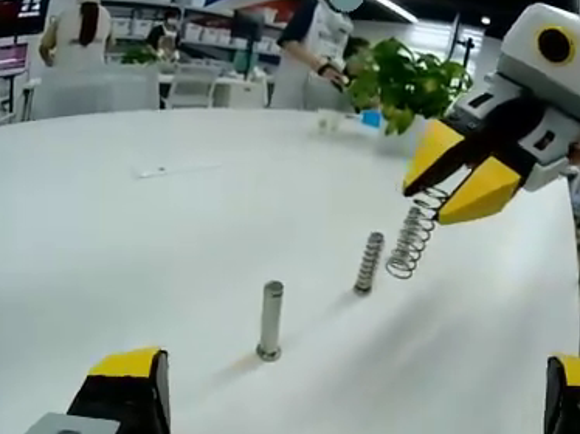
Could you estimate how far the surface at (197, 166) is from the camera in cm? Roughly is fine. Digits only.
54

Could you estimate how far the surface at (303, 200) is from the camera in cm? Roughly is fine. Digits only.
46

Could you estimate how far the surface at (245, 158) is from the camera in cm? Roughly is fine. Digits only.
62

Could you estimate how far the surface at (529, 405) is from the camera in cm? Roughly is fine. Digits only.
16

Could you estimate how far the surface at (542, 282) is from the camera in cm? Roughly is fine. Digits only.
31

